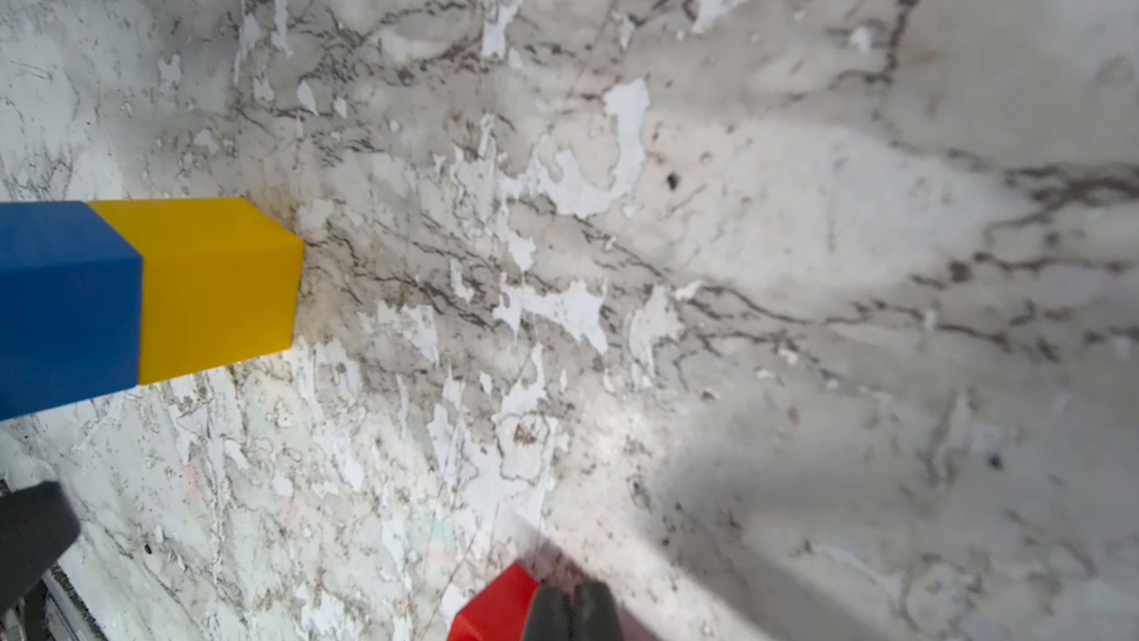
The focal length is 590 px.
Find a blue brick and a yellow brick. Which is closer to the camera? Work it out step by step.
Blue brick: pixel (9, 284), depth ≈ 10.7 cm
Yellow brick: pixel (218, 255), depth ≈ 13.9 cm
Depths: 10.7 < 13.9
Closer to the camera: blue brick
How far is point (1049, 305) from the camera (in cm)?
7.3
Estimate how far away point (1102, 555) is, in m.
0.074
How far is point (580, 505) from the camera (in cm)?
11.8
